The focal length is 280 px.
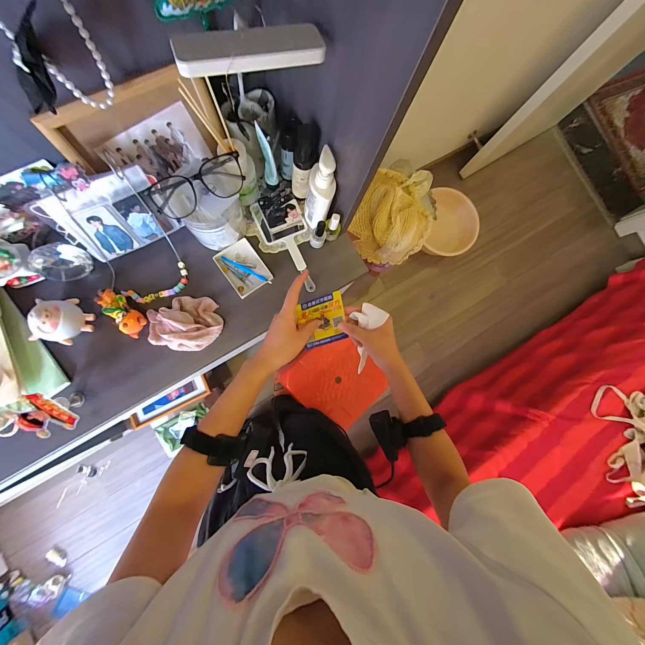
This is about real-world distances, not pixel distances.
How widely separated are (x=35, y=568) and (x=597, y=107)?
339.7cm

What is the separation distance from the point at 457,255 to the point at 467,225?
14.8 cm

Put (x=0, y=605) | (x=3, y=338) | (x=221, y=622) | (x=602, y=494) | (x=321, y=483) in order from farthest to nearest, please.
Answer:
1. (x=0, y=605)
2. (x=602, y=494)
3. (x=3, y=338)
4. (x=321, y=483)
5. (x=221, y=622)

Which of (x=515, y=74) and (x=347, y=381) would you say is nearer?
(x=347, y=381)

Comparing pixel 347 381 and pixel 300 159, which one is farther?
pixel 347 381

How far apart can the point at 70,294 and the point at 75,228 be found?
0.472ft

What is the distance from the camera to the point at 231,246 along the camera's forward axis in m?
0.523

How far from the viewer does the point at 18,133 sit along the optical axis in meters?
0.373

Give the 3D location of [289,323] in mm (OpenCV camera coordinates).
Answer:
(-46, 1, 387)

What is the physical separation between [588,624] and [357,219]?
3.085ft

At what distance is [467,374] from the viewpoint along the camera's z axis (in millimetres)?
1293

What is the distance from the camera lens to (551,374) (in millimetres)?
1018

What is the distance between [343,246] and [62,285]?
1.664 feet

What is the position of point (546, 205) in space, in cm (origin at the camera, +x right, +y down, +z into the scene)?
(117.6, -61.6, 144.9)

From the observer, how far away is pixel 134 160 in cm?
44.6

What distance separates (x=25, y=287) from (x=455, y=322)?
4.950 feet

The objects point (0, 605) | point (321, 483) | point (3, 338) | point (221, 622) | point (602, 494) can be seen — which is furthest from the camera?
point (0, 605)

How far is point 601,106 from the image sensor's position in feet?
5.147

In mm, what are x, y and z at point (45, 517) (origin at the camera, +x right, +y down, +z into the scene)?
(-1044, 736, 1042)

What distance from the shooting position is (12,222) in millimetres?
443

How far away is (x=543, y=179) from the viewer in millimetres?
1423

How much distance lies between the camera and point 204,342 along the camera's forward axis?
494 mm

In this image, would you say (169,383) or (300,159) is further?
(169,383)
